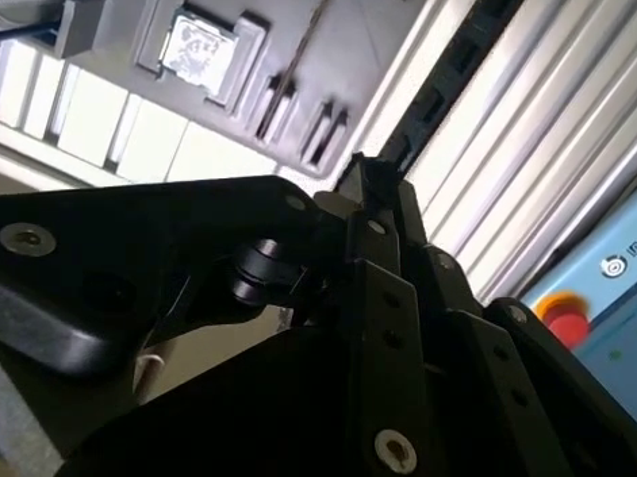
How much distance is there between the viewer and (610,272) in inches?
13.44

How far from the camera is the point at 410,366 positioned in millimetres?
77

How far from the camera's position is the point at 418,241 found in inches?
5.06

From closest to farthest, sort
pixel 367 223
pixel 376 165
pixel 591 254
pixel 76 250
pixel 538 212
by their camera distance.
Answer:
pixel 76 250
pixel 367 223
pixel 376 165
pixel 591 254
pixel 538 212

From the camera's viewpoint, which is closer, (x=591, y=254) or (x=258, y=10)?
(x=258, y=10)

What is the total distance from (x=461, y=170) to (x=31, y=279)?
1.029ft

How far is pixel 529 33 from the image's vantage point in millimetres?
304

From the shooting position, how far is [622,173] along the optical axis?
0.342 m

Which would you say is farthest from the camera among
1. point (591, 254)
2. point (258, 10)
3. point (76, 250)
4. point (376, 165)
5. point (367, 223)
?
point (591, 254)

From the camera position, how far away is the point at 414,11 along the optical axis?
298mm

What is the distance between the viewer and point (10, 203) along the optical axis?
0.258 feet

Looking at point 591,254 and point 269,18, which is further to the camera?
point 591,254

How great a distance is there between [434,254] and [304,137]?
0.744 ft

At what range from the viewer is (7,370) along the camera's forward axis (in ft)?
0.225

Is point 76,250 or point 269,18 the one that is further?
point 269,18

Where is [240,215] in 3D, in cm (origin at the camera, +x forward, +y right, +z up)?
(10.0, -1.4, 0.4)

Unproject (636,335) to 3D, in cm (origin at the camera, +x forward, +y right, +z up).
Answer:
(37.2, 23.1, -7.1)

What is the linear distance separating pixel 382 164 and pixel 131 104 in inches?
9.44

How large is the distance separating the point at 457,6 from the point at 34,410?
303 millimetres

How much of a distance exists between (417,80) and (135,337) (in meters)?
0.287

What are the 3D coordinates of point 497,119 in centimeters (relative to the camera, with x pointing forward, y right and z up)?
(33.1, 11.4, 7.6)

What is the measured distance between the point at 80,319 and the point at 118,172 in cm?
32.0

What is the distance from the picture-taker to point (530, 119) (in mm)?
330
